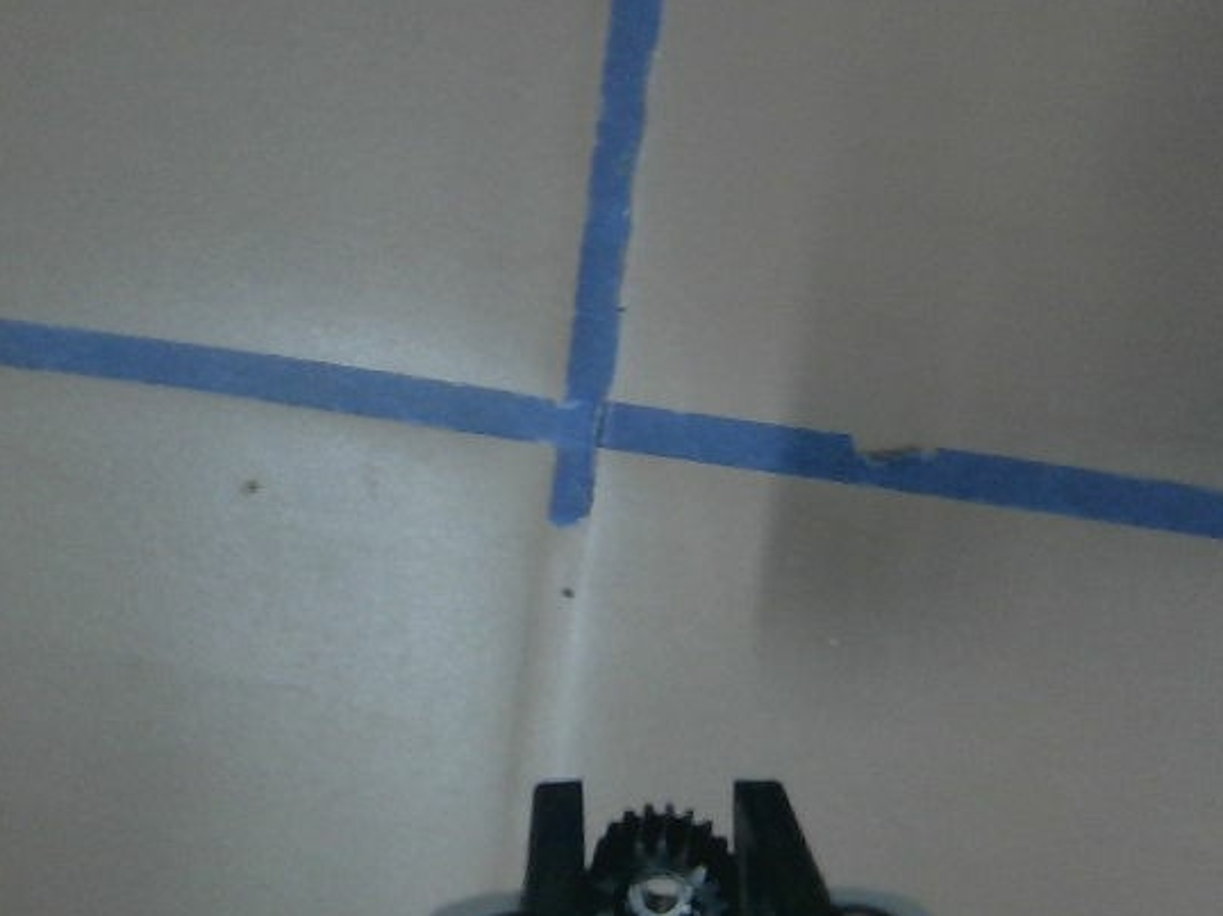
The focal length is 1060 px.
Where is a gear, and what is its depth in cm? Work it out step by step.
Location: (662, 880)
Edge pixels: (596, 890), (728, 890)
Size in the image = 728 - 596 = 132 px
Real size ~ 1.6 cm
Distance = focal length * real size / size in the image = 1060 * 1.6 / 132 = 12.8 cm
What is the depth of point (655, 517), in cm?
22.2
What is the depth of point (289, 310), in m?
0.22
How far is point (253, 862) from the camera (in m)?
0.25
